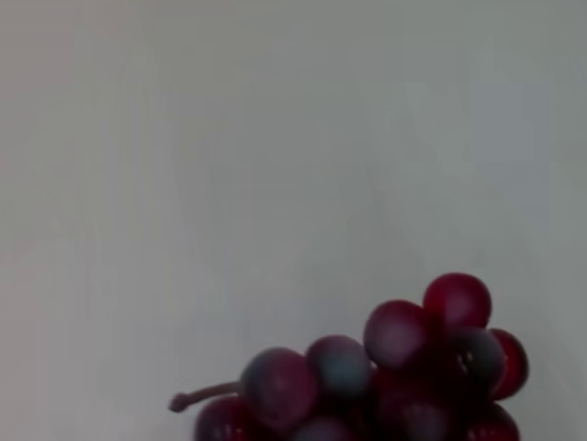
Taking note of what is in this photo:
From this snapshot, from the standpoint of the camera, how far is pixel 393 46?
312 mm

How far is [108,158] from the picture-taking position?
0.981ft

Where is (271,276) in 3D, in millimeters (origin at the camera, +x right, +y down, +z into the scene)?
(-8, 20, 268)

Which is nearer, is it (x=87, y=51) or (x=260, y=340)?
(x=260, y=340)

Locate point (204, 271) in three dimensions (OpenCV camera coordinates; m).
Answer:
(-0.032, 0.018, 0.272)

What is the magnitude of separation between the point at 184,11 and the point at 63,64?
0.057m

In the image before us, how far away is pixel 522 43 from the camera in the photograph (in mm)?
306

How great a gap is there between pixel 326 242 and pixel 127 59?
122 mm

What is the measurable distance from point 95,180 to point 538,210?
167 mm

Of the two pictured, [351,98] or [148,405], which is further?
[351,98]

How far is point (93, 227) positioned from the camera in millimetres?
285

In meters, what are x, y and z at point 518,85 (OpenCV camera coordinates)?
(0.088, -0.053, 0.297)

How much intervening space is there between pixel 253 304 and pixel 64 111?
119 mm

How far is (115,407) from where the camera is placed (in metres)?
0.252

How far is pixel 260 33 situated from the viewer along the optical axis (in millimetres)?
321

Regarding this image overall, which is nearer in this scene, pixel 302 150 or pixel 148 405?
pixel 148 405

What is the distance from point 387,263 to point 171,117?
0.108 meters

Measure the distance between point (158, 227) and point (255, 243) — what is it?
37 mm

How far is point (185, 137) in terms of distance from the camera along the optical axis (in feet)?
0.984

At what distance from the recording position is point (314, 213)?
27.9 cm

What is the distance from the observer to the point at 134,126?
1.000ft
